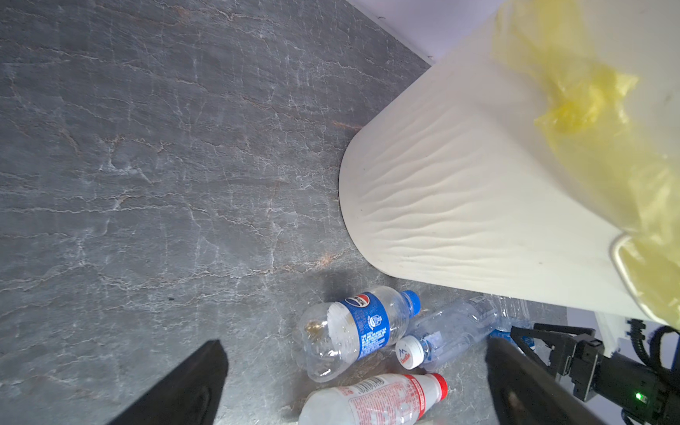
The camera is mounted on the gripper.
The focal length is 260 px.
From where the picture was taken, the white cap located at (409, 353) is about twelve inches away.
The estimated distance from the white cap located at (409, 353) to the blue label located at (371, 322) is three inches.
The blue label located at (371, 322) sits eleven inches from the camera.
